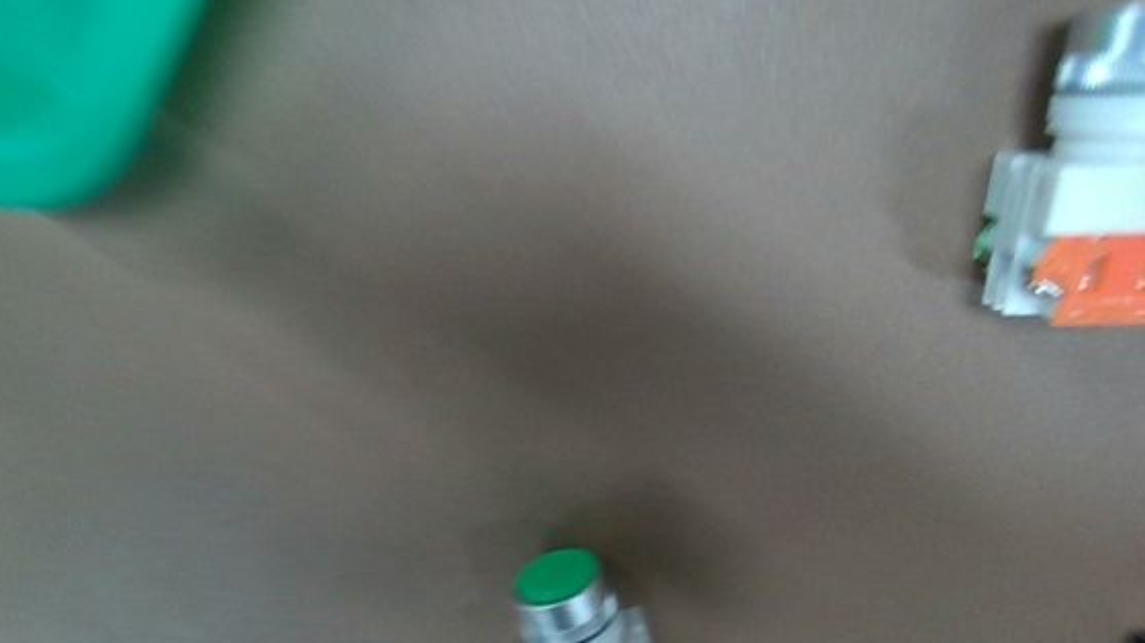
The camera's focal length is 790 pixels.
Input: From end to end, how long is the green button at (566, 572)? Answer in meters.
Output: My estimate is 0.025m.
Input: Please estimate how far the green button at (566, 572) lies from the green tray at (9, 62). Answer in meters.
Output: Looks like 0.189m.
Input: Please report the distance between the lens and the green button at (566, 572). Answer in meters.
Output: Approximately 0.224m.
